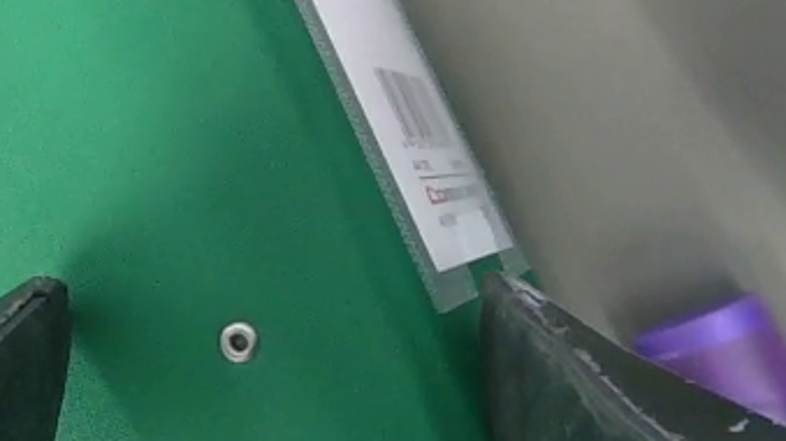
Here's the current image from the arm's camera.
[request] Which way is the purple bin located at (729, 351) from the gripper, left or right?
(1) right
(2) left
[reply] (1) right
